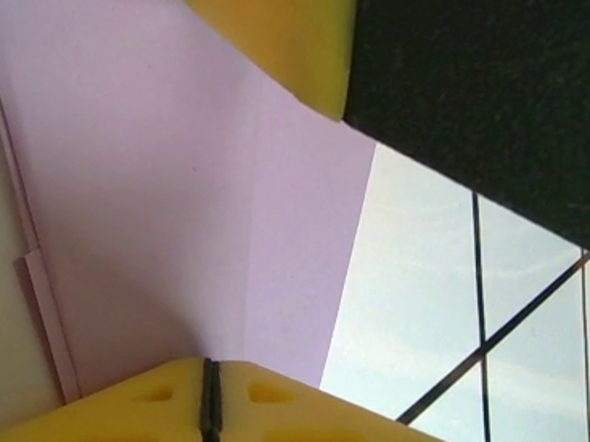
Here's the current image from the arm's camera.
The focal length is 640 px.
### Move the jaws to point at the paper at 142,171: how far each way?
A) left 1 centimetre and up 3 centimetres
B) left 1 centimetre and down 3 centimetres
A) left 1 centimetre and up 3 centimetres

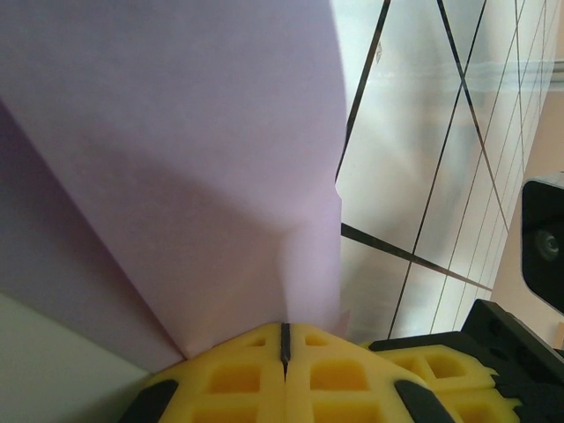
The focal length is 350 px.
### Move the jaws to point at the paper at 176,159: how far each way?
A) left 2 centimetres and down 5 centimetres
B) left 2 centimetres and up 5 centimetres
B) left 2 centimetres and up 5 centimetres

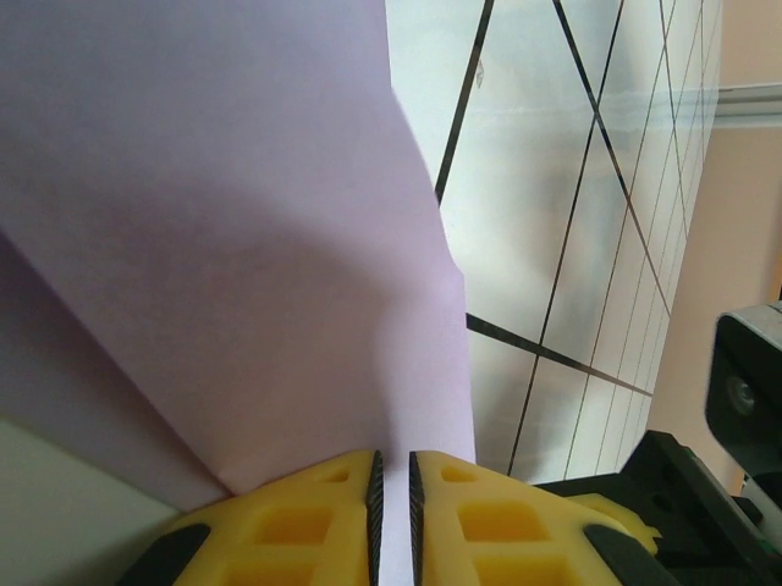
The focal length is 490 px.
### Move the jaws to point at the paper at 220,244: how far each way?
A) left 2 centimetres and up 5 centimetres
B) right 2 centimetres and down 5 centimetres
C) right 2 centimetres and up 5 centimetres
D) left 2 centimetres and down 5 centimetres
A) left 2 centimetres and up 5 centimetres

